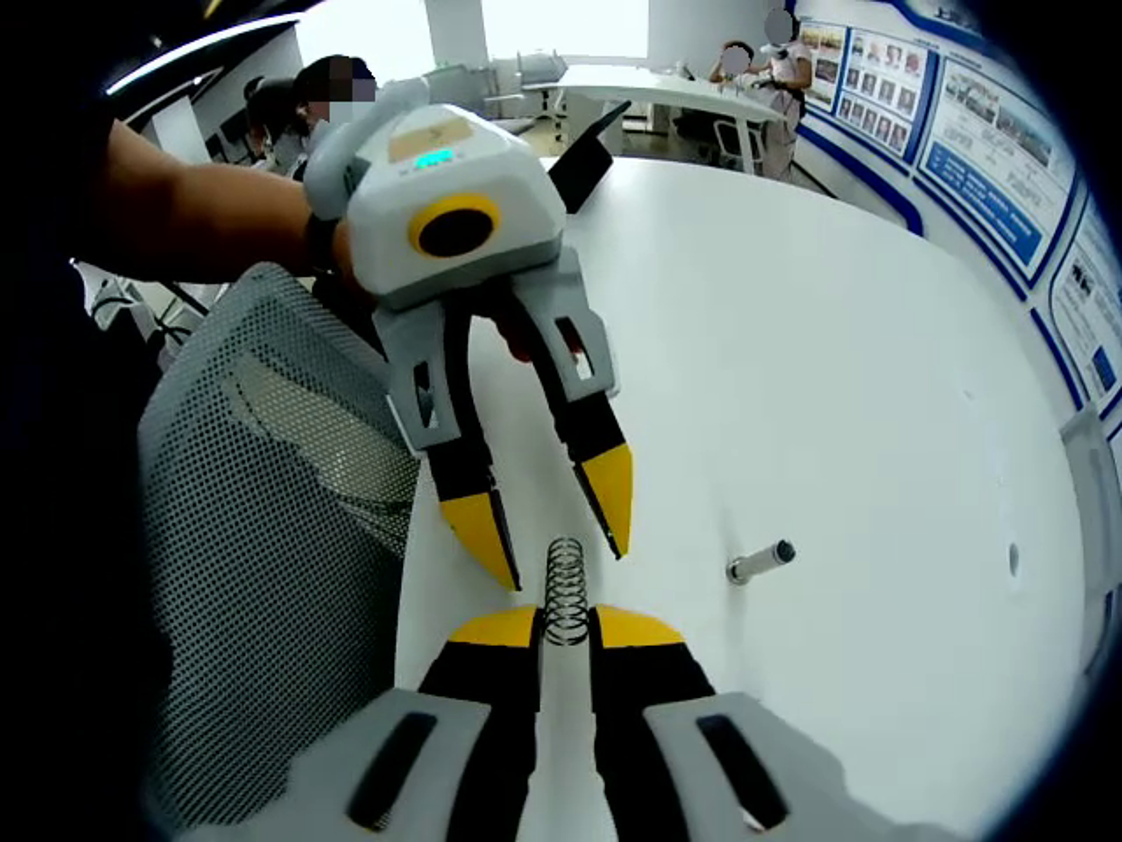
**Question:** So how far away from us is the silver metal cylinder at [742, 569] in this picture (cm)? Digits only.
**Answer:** 17.6

